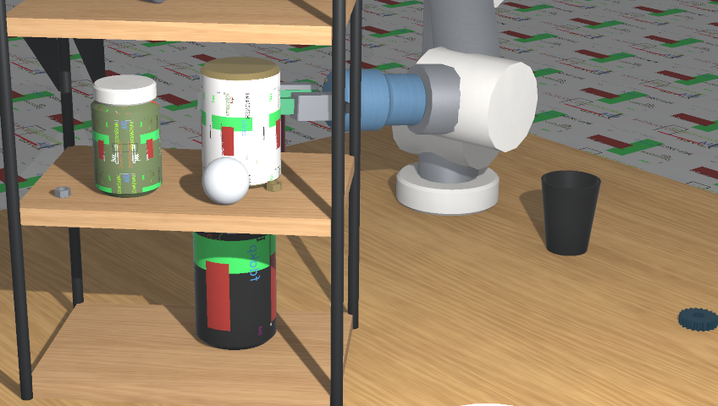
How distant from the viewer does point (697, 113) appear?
454.1 centimetres

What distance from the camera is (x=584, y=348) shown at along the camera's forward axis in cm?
148.5

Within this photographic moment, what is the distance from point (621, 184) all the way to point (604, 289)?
0.37 meters

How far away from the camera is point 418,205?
1.85 meters

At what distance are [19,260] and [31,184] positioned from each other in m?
2.58

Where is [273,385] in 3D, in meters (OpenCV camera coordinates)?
(-0.079, 0.170, 1.363)

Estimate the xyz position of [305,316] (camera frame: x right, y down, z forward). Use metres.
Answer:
(-0.055, 0.117, 1.511)

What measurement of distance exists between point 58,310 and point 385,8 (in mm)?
4527

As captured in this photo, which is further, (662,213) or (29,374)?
(662,213)

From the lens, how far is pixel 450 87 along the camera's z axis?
159.7cm

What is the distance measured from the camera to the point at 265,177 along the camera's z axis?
136.1 centimetres

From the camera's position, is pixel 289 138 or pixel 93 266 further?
pixel 289 138

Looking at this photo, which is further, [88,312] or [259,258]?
[88,312]

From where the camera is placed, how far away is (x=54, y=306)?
5.146 feet

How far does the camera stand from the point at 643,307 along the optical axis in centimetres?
158.4

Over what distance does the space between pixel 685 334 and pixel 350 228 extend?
1.196 ft

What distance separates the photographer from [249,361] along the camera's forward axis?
141.0 cm

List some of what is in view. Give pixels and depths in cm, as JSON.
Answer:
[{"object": "ball", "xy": [225, 180], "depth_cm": 129.5}, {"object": "cup", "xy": [569, 210], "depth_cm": 169.8}]
